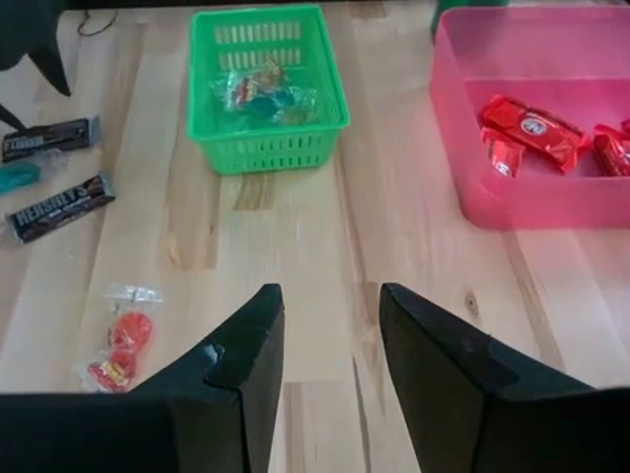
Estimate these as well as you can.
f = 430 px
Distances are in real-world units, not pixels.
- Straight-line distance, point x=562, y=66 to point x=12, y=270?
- 49.4cm
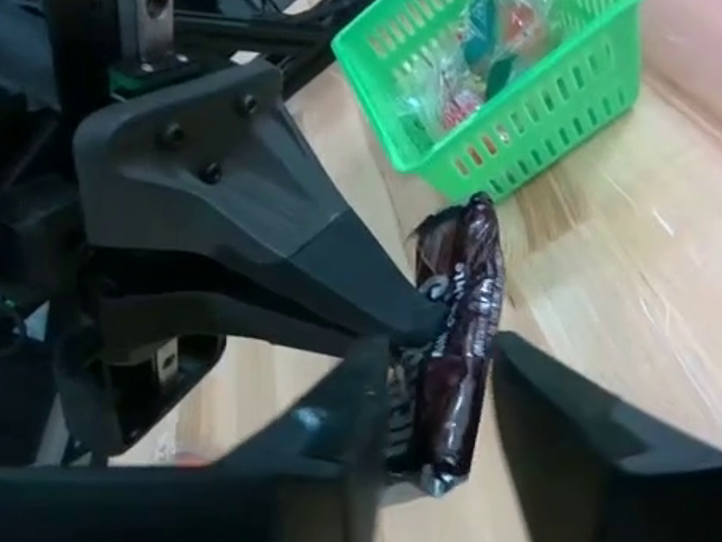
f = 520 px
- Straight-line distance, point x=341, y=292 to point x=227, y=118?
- 4.8cm
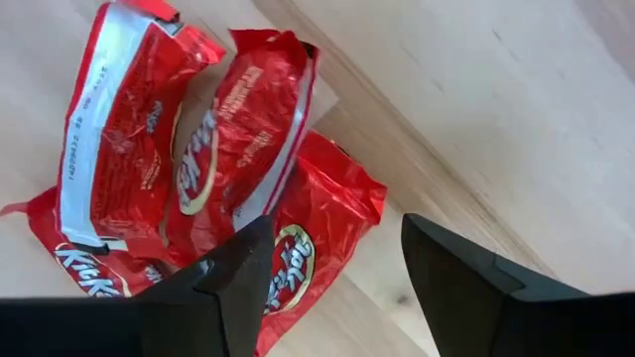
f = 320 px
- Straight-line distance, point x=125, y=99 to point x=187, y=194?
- 3.1cm
